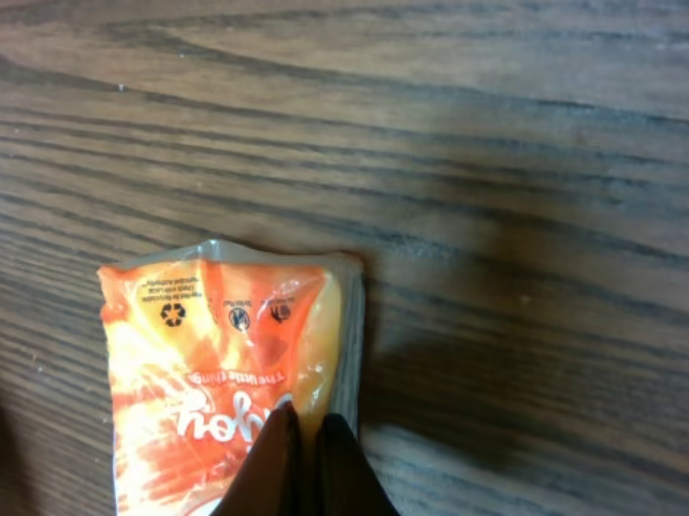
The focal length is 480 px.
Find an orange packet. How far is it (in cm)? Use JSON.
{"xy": [235, 320], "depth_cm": 9.9}
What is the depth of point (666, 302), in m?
0.085
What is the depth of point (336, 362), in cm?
9.5
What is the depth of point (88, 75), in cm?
12.3
